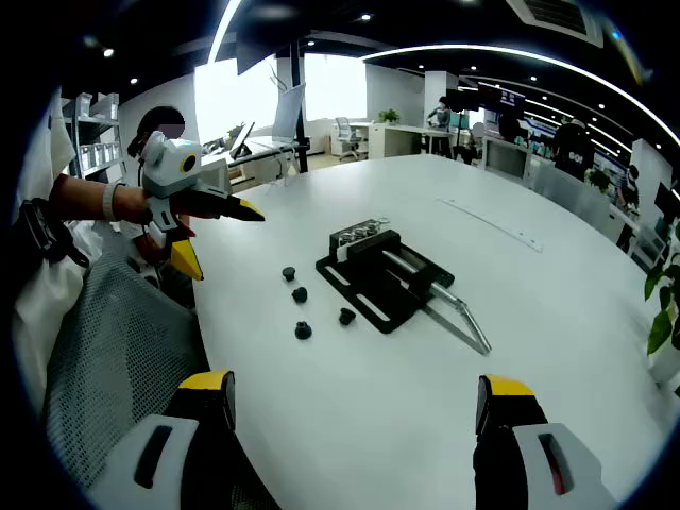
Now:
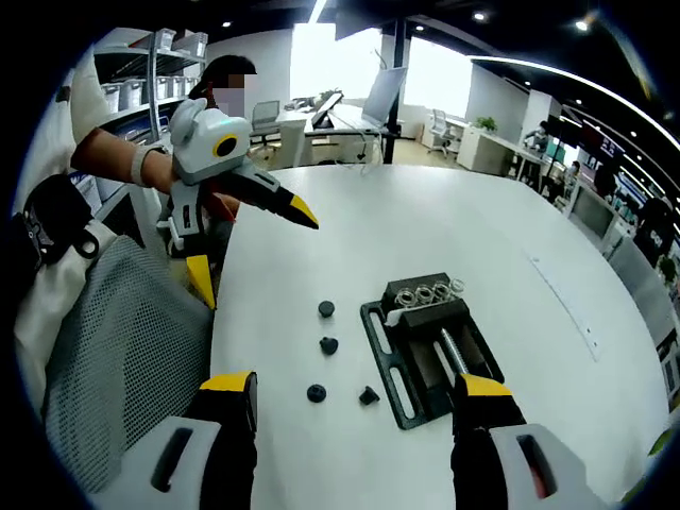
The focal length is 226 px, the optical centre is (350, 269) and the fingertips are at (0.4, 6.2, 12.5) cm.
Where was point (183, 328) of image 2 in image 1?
[172, 324]
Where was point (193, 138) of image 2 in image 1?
[165, 158]
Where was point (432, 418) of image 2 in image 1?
[407, 317]
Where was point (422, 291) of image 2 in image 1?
[357, 231]
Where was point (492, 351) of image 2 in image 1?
[432, 260]
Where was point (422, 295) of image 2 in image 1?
[358, 234]
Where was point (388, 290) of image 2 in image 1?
[331, 239]
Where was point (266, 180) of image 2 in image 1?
[217, 191]
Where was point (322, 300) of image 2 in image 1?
[284, 268]
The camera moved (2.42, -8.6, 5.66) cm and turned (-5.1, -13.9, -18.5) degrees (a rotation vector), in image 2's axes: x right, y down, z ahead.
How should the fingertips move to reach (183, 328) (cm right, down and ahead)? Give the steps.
Match in image 1: (172, 324)
Lens distortion: too large to triangulate
Depth ≈ 21.0 cm
Right of the camera ≈ -20.1 cm
Down from the camera ≈ 7.1 cm
Offset = (right, down, depth) − fingertips = (-20.1, 7.1, 21.0) − (0.4, 6.2, 12.5) = (-20.5, 0.9, 8.5) cm
Between the fingers? no
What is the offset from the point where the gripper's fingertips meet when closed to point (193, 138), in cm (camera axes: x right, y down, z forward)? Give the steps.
Match in image 1: (165, 158)
Lens distortion: too large to triangulate
Depth ≈ 13.7 cm
Right of the camera ≈ -13.8 cm
Down from the camera ≈ -11.5 cm
Offset = (right, down, depth) − fingertips = (-13.8, -11.5, 13.7) − (0.4, 6.2, 12.5) = (-14.2, -17.7, 1.2) cm
Between the fingers? no
